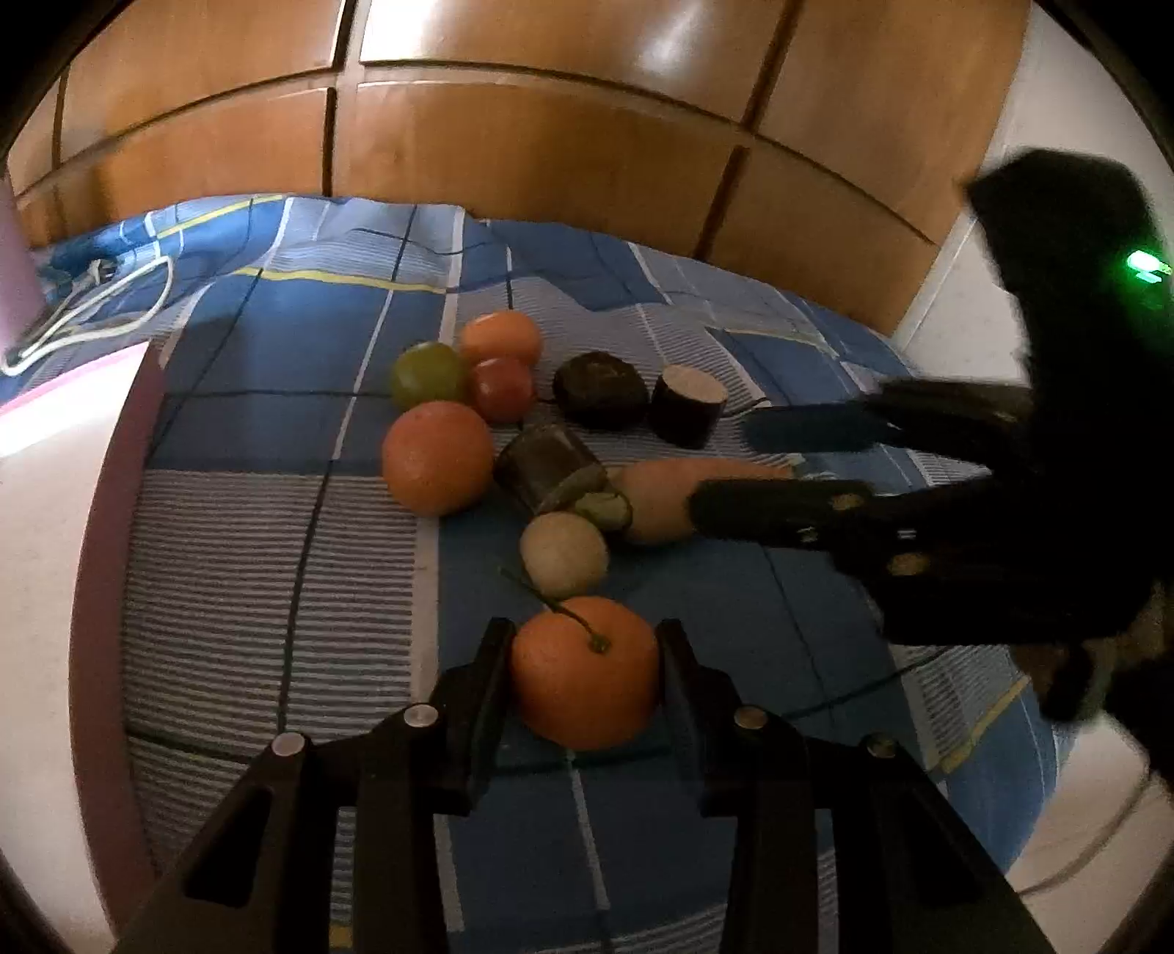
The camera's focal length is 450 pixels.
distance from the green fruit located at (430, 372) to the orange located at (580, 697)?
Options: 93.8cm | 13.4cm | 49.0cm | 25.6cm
13.4cm
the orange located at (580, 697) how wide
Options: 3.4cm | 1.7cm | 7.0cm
3.4cm
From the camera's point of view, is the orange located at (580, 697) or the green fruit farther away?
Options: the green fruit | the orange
the green fruit
